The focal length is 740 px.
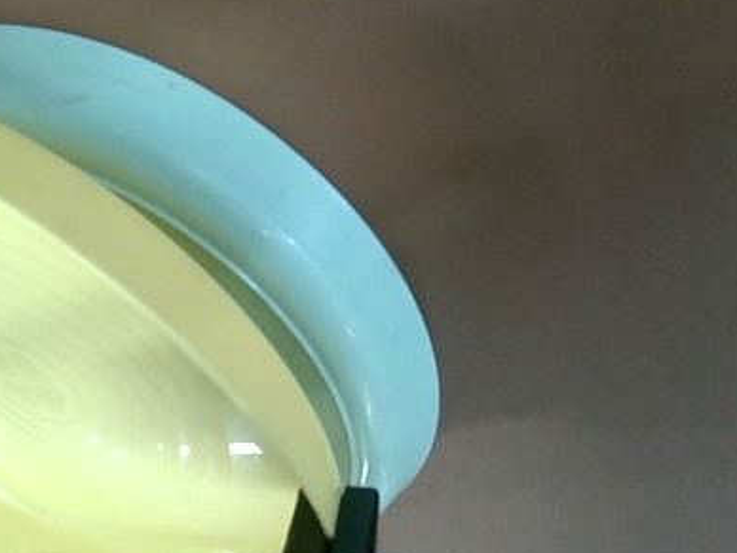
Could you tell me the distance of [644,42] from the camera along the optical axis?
118mm

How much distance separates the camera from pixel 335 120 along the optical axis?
14.6cm

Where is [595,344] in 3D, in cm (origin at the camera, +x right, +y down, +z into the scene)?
(5.0, 1.5, 16.0)

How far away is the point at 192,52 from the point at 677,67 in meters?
0.091

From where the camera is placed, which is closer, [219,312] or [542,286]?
[219,312]

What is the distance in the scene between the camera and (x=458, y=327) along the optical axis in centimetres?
17.0

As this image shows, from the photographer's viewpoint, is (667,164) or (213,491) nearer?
(667,164)

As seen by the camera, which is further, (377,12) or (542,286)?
(542,286)

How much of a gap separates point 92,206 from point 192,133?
36 mm

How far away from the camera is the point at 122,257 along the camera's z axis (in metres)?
0.114

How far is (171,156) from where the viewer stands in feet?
0.476

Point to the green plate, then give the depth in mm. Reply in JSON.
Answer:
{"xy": [329, 299], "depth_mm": 155}

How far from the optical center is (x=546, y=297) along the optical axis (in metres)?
0.157

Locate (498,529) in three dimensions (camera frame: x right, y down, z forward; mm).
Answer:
(38, 74, 214)

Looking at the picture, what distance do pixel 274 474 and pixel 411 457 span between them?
3.7 cm

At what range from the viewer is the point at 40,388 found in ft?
0.597

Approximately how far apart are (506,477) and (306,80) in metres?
0.119

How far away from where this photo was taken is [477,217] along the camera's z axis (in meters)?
0.150
